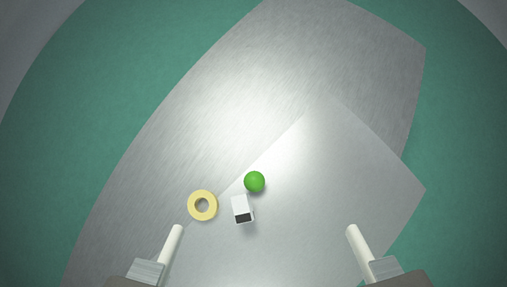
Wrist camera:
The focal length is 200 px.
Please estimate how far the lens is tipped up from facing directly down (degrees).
17

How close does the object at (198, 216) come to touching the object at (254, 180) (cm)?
6.5

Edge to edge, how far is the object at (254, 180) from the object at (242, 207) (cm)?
0.7

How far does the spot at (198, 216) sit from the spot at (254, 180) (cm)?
13.8

